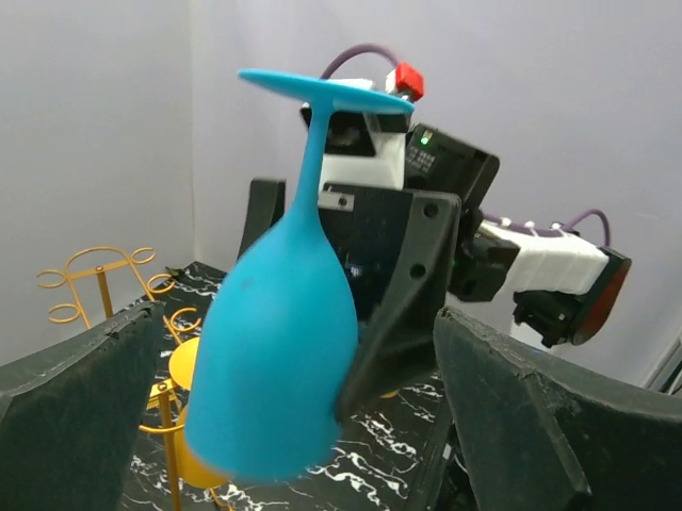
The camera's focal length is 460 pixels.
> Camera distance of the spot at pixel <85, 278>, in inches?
35.1
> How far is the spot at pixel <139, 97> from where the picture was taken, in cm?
86.3
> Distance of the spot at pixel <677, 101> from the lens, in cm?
67.0
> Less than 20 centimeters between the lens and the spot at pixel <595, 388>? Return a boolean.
true
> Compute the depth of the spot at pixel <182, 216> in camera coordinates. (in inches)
43.9
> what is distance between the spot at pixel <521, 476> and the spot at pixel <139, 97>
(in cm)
94.7
